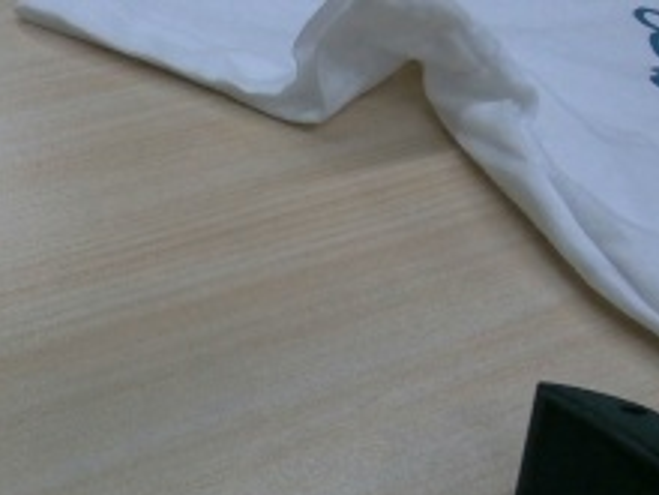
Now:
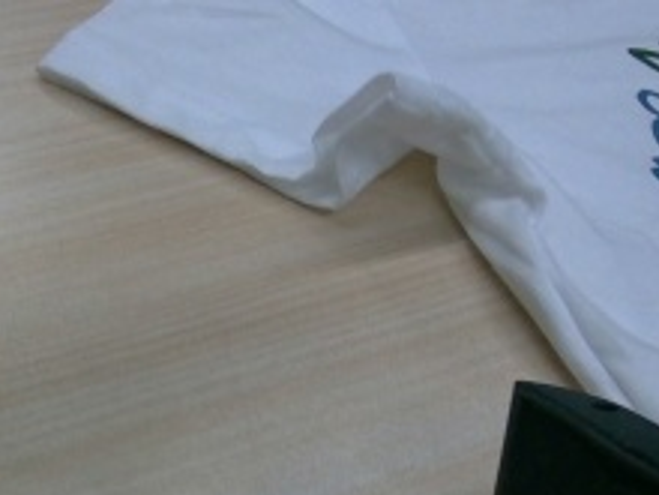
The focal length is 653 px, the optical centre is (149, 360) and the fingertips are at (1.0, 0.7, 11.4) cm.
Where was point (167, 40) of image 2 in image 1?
out of view
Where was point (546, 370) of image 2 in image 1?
[543, 265]
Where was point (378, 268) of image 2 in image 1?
[366, 177]
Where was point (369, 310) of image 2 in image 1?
[357, 215]
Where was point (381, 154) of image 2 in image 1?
[365, 65]
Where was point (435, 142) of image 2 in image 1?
[419, 44]
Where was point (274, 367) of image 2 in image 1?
[257, 269]
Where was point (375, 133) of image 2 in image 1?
[356, 38]
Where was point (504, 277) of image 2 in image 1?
[497, 179]
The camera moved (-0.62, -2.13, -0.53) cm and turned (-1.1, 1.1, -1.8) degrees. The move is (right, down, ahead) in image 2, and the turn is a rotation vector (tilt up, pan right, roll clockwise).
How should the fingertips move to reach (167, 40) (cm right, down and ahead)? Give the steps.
Match in image 1: out of view, so can't triangulate
Depth by eye ~ 20.7 cm
Right of the camera = (x - centre x) * depth / focal length = (167 - 149) * 20.7 / 653 = 0.6 cm
Down from the camera = (y - centre y) * depth / focal length = (40 - 360) * 20.7 / 653 = -10.1 cm
From the fingertips = (right, down, depth) - fingertips = (0.6, -10.1, 20.7) - (1.0, 0.7, 11.4) = (-0.4, -10.8, 9.3) cm
Between the fingers? no
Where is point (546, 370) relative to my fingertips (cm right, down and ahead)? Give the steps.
Match in image 1: (543, 265)
Lens distortion: small
With the camera's turn undone = (543, 265) rotated by (1.1, -1.1, 1.8) degrees = (530, 265)
Shift in y = 265 - 370 = -105 px
Pixels from centre = 265 - 360 = -95 px
Depth = (focal length * move down - pixels from centre * move ahead) / shift = (653 * (-2.13) - (-95) * (-0.53)) / (-105) = (-1390.89 - 50.35) / (-105) = -1441.24 / (-105) = 13.7 cm
Right of the camera = (x - centre x) * depth / focal length = (546 - 149) * 13.7 / 653 = 8.3 cm
Down from the camera = (y - centre y) * depth / focal length = (370 - 360) * 13.7 / 653 = 0.2 cm
From the fingertips = (right, down, depth) - fingertips = (8.3, 0.2, 13.7) - (1.0, 0.7, 11.4) = (7.3, -0.5, 2.3) cm
Between the fingers? no
